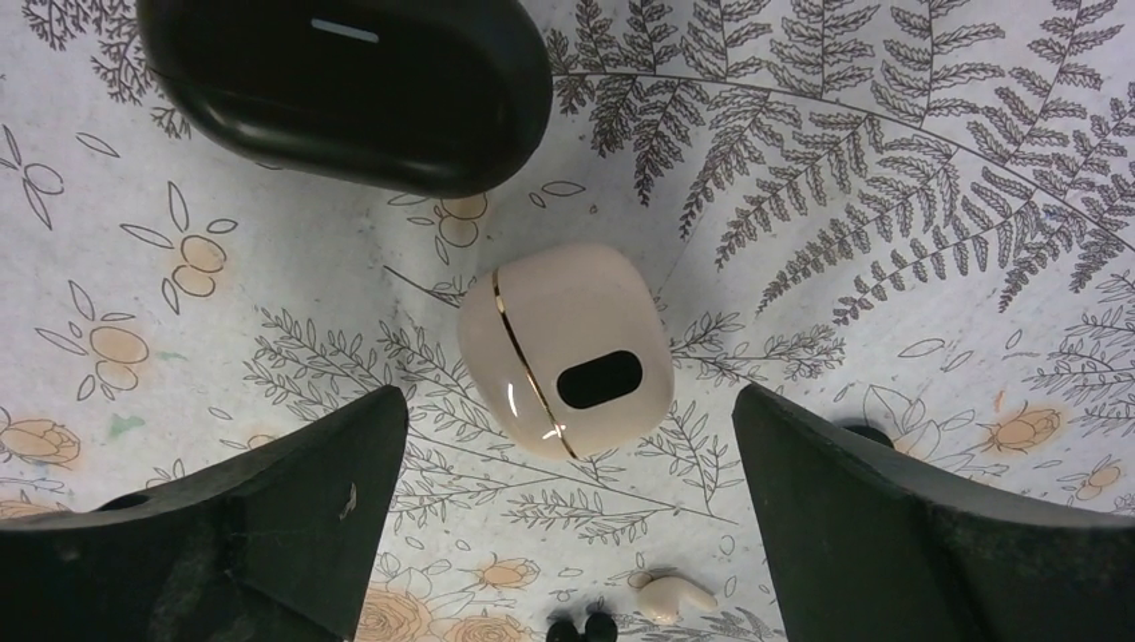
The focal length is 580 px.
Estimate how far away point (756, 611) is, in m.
0.222
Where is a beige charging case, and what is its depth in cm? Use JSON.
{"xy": [565, 348], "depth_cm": 12.2}
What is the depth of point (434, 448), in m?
0.166
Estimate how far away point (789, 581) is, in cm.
11.4
